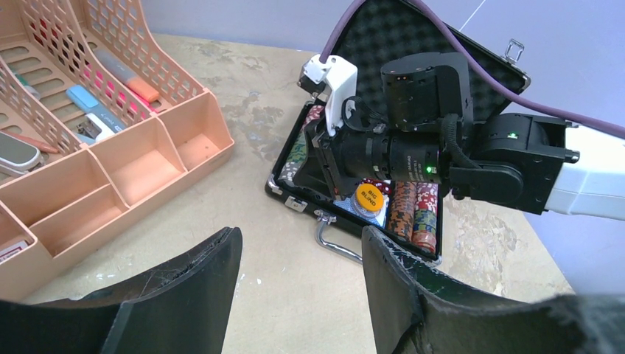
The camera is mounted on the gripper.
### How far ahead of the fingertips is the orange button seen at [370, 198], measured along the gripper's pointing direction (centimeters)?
That'd be 23.4 centimeters.

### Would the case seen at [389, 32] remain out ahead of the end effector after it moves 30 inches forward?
no

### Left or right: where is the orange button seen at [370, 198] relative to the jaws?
Right for the orange button seen at [370, 198].

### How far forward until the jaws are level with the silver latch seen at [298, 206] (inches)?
Close to 7.8 inches.

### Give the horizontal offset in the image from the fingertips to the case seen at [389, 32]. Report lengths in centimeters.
Should be 12.0 centimeters right.

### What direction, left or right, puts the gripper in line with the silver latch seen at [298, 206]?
The answer is left.

